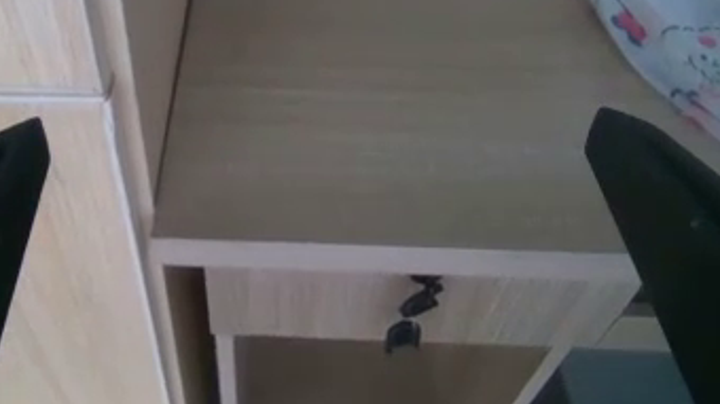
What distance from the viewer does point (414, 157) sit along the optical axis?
0.478 meters

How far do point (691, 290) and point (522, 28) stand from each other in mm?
498

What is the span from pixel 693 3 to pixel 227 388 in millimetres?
494

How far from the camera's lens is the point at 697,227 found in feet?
0.351

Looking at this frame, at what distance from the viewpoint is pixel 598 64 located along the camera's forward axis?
56.1cm

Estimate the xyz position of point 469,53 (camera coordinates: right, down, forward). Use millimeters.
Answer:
(80, -114, 551)

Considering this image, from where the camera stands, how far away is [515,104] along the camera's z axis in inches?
20.52

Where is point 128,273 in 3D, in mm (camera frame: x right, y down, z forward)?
(-155, 49, 448)

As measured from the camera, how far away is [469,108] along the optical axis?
512 mm

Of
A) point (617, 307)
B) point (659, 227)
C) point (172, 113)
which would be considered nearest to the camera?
point (659, 227)

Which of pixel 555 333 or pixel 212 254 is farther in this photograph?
pixel 555 333

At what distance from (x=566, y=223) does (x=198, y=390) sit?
418 millimetres

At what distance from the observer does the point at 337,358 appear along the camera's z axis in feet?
3.255

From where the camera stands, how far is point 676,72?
0.515 meters

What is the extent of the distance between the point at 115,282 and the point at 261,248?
11.2cm

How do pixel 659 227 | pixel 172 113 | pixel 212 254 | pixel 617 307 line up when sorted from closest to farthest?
pixel 659 227 → pixel 212 254 → pixel 172 113 → pixel 617 307

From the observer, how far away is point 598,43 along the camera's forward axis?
1.894 feet

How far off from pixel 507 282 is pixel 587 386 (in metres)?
0.766

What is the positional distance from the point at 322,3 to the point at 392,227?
0.744 ft

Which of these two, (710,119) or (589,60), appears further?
(589,60)

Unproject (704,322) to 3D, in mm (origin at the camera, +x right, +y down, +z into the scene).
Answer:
(47, 17, 107)

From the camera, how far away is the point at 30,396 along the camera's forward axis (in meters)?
0.610
